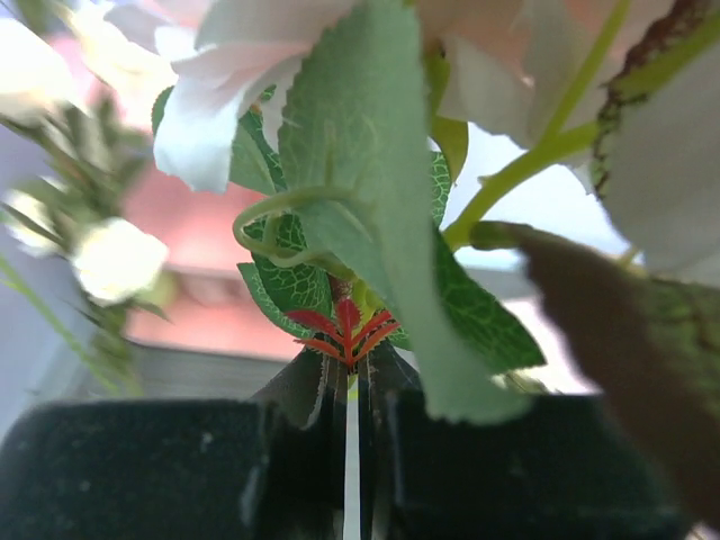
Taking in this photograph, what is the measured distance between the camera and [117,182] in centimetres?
25.5

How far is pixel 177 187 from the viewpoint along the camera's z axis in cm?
56.8

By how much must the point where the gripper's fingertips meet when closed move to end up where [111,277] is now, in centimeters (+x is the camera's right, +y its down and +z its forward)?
(-13.3, -1.6, 9.1)

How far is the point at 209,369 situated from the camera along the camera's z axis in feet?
2.02

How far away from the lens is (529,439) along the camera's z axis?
0.106 ft

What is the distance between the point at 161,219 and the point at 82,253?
30.5cm

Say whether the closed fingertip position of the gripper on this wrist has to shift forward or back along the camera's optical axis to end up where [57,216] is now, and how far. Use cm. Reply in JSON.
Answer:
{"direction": "forward", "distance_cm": 9.1}

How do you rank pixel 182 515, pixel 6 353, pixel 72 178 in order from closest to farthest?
pixel 182 515 < pixel 72 178 < pixel 6 353

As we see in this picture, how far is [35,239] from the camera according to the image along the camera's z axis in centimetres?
24.7

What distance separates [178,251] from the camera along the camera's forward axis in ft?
1.64

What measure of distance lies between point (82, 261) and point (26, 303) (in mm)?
407

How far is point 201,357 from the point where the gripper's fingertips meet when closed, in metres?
0.54

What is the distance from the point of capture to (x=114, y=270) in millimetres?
240

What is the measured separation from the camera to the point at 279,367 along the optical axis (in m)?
0.63

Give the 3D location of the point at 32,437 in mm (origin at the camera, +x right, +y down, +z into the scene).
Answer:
(-24, 12, 32)

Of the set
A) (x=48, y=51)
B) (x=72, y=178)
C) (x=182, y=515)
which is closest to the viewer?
(x=182, y=515)

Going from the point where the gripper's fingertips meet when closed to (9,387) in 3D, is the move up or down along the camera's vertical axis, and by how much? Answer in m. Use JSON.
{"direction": "down", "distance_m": 0.122}

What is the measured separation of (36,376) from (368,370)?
25.87 inches

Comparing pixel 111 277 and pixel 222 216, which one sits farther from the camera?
pixel 222 216

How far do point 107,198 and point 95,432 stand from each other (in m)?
0.26

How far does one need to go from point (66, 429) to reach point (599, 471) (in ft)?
0.13

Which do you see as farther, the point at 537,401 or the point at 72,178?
the point at 72,178

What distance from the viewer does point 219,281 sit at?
0.59 metres

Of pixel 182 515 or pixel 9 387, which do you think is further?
pixel 9 387

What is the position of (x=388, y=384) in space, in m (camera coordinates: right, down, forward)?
(0.005, 0.022, 0.088)

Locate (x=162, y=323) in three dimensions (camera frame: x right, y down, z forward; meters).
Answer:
(-0.281, 0.072, 0.623)

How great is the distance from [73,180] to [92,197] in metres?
0.01
